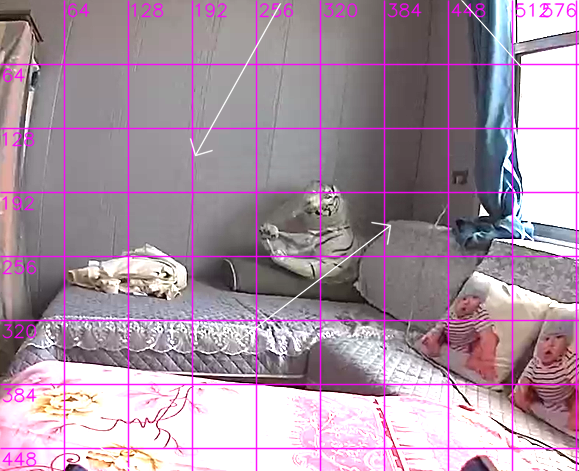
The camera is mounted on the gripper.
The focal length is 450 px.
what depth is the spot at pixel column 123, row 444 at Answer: 44 cm
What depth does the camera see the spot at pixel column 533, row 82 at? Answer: 215 cm
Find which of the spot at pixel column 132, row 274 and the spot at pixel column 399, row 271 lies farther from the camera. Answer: The spot at pixel column 399, row 271
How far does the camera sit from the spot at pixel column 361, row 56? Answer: 266 cm
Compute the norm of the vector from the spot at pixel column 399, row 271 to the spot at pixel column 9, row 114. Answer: 192 cm
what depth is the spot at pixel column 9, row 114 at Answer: 159 cm
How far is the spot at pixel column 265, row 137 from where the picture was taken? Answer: 249 cm
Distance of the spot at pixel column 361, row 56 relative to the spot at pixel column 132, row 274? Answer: 189 cm
